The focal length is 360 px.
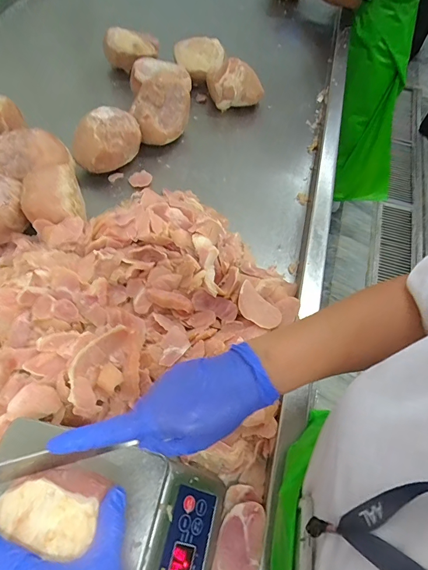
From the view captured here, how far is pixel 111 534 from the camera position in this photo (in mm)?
279

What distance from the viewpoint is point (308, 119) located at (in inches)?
36.19

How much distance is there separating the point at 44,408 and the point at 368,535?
1.337 ft

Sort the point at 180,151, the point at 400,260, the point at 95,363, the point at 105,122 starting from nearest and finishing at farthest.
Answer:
the point at 95,363
the point at 105,122
the point at 180,151
the point at 400,260

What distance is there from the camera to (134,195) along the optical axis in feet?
2.102

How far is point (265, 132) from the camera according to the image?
2.944 ft

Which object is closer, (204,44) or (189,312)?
(189,312)

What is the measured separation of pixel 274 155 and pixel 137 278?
1.530 ft

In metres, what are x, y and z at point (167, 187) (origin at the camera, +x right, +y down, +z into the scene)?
(-0.102, -0.213, 0.781)

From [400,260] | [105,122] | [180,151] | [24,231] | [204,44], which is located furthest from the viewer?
[400,260]

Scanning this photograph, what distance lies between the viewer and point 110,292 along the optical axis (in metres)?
0.559

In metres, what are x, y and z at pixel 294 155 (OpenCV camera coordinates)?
(0.188, -0.303, 0.835)

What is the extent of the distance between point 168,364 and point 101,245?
8.85 inches

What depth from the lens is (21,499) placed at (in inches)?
11.54

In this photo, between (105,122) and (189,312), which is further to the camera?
(105,122)

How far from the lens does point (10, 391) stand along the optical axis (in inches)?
18.74

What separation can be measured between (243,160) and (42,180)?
0.422 metres

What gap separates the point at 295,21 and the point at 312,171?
1.103m

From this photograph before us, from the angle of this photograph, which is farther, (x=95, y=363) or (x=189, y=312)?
(x=189, y=312)

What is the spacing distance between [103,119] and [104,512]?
69.6cm

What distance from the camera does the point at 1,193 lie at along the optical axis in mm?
612

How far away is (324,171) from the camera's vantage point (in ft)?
2.460

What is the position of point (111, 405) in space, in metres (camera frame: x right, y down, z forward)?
(-0.144, 0.170, 0.500)
